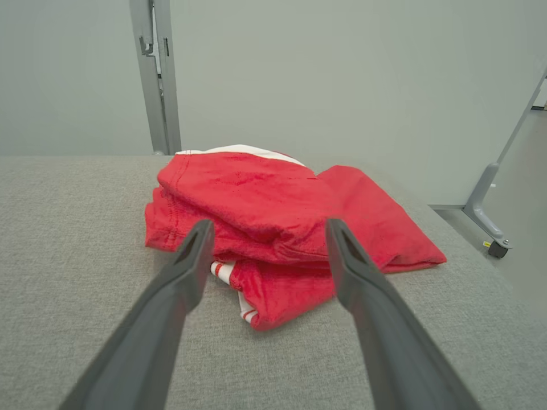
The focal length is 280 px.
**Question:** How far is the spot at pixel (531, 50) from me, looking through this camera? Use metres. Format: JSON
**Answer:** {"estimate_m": 0.676}

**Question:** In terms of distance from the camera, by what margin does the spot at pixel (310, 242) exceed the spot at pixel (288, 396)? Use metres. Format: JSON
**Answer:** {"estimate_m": 0.052}

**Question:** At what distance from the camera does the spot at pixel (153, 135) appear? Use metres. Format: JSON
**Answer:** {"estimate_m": 0.659}

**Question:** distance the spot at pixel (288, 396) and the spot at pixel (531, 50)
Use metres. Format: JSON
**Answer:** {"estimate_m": 0.939}

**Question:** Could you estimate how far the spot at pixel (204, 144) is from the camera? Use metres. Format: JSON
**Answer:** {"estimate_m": 0.698}

